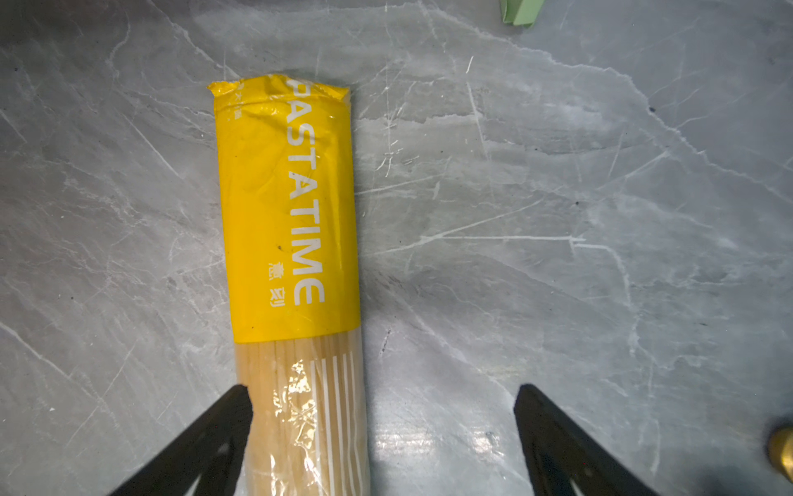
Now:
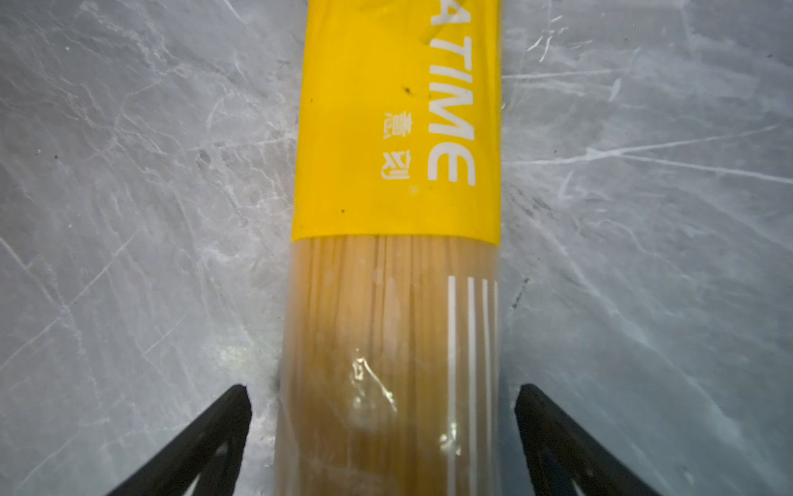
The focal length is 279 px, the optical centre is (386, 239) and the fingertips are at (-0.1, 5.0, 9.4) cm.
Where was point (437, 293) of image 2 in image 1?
[305, 371]
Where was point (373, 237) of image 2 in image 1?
[270, 342]
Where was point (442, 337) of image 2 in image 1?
[309, 397]
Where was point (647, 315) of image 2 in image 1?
[465, 342]
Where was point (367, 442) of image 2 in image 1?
[278, 458]
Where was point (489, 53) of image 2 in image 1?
[334, 203]
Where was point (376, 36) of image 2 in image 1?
[258, 210]
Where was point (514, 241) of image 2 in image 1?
[379, 307]
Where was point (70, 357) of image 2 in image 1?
[110, 430]
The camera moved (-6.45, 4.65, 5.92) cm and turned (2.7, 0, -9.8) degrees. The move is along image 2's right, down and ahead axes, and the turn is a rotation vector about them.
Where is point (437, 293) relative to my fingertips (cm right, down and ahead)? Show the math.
In image 1: (305, 371)
Lens distortion: small
With the camera's turn undone = (305, 371) rotated by (-2.7, 0, 9.8) degrees = (280, 371)
Shift in x = 280 − 437 = -157 px
Pixels from centre = 280 − 386 = -106 px
Depth = (focal length × move right − pixels from centre × move ahead) / shift = (279 × (-6.45) − (-106) × 5.92) / (-157) = (-1799.55 − (-627.52)) / (-157) = -1172.03 / (-157) = 7.5 cm
Right of the camera = (x − centre x) × depth / focal length = (437 − 386) × 7.5 / 279 = 1.4 cm
Down from the camera = (y − centre y) × depth / focal length = (293 − 239) × 7.5 / 279 = 1.5 cm
Offset = (right, down, depth) − fingertips = (1.4, 1.5, 7.5) − (-0.1, 5.0, 9.4) = (1.5, -3.5, -1.9) cm
Between the fingers? no
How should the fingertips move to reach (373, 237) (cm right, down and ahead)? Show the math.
In image 1: (270, 342)
Lens distortion: small
With the camera's turn undone = (270, 342) rotated by (-2.7, 0, 9.8) degrees = (251, 335)
Shift in x = 251 − 373 = -122 px
Pixels from centre = 251 − 386 = -135 px
Depth = (focal length × move right − pixels from centre × move ahead) / shift = (279 × (-6.45) − (-135) × 5.92) / (-122) = (-1799.55 − (-799.2)) / (-122) = -1000.35 / (-122) = 8.2 cm
Right of the camera = (x − centre x) × depth / focal length = (373 − 386) × 8.2 / 279 = -0.4 cm
Down from the camera = (y − centre y) × depth / focal length = (237 − 239) × 8.2 / 279 = -0.1 cm
Offset = (right, down, depth) − fingertips = (-0.4, -0.1, 8.2) − (-0.1, 5.0, 9.4) = (-0.3, -5.1, -1.2) cm
Between the fingers? no
